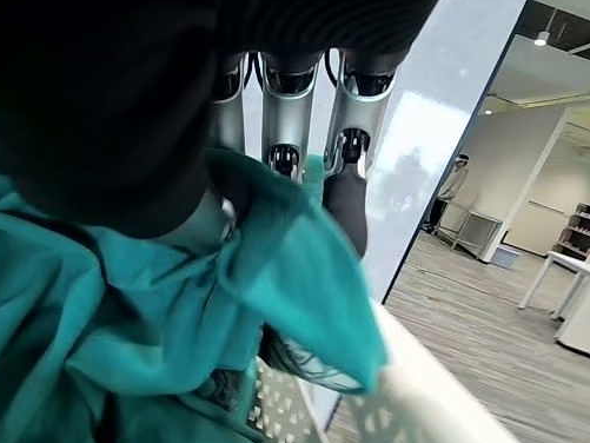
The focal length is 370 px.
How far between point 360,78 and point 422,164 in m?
0.460

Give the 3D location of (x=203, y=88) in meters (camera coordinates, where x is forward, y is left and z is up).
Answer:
(0.059, 0.015, 0.021)

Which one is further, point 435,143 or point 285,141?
point 435,143

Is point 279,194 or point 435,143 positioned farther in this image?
point 435,143

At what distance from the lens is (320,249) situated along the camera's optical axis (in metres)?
0.083

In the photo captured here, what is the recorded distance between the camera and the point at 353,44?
0.079m

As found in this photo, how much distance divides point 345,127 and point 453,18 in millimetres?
482

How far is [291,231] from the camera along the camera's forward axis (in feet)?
0.253

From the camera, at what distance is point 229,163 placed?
0.085m

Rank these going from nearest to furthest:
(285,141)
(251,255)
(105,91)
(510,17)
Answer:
(105,91), (251,255), (285,141), (510,17)

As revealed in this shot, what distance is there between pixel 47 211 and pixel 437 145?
21.35 inches

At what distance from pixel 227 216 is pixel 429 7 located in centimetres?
5.4

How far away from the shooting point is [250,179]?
0.272 feet

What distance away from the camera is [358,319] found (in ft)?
0.271

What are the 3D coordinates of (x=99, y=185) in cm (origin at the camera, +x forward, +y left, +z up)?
(5.6, 3.1, 0.6)

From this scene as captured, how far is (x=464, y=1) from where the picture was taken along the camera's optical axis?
51.2cm

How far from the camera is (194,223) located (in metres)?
0.064

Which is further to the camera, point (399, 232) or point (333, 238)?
point (399, 232)

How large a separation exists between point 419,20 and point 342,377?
76mm

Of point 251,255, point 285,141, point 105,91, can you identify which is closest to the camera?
point 105,91

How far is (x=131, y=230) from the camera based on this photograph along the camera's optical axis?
0.064m

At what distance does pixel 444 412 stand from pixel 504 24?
57.4cm

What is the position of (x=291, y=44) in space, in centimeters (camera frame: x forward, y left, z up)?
(7.6, 0.1, 3.4)
